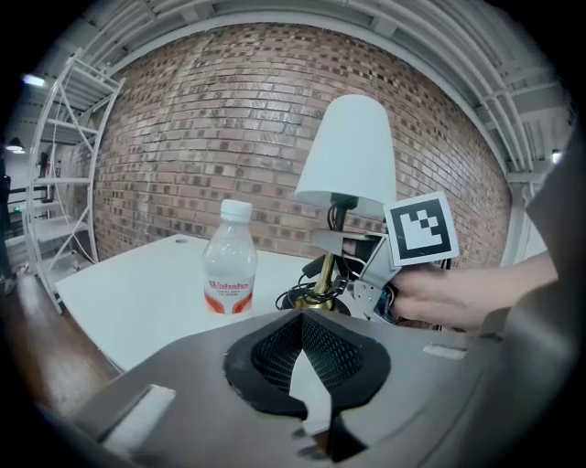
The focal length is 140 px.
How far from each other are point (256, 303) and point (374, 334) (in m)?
0.296

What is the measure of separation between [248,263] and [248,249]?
15 mm

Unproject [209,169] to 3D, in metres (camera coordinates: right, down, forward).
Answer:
(-0.420, -0.319, 0.561)

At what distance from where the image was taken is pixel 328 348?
7.1 centimetres

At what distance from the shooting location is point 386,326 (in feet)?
0.248

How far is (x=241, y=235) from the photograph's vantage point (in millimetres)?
136

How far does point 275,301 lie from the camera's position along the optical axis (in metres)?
0.327

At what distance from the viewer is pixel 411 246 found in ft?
0.345

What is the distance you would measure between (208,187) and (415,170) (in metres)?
1.125

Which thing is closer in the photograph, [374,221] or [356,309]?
[356,309]

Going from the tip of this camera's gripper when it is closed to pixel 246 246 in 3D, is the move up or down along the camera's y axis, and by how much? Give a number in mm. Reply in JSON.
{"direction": "up", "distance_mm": 42}

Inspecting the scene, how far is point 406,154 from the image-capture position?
590mm

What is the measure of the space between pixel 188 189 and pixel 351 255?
78.0cm

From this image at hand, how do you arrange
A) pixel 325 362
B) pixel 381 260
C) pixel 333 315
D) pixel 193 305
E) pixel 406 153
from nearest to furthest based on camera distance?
pixel 325 362 < pixel 333 315 < pixel 381 260 < pixel 193 305 < pixel 406 153

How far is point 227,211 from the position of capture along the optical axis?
0.417ft

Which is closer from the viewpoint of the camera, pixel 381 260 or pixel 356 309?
pixel 381 260

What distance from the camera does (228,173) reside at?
1.879ft

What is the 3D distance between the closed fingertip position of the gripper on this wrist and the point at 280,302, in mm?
251

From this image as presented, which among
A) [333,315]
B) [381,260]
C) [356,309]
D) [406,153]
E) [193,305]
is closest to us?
[333,315]

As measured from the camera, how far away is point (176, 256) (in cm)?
39.9

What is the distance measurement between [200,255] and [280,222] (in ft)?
1.195

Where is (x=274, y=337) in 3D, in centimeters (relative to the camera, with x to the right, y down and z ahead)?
(-1.4, 6.2, 7.2)

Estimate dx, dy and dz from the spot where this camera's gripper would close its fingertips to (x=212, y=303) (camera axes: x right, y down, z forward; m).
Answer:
(-0.096, 0.018, 0.014)

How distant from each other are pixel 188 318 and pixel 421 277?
36.8 centimetres

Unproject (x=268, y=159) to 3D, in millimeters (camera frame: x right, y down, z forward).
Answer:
(-127, -347, 572)

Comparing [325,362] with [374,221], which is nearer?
[325,362]

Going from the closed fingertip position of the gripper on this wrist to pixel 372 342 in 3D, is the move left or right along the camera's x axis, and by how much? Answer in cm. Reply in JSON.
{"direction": "right", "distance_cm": 3.1}
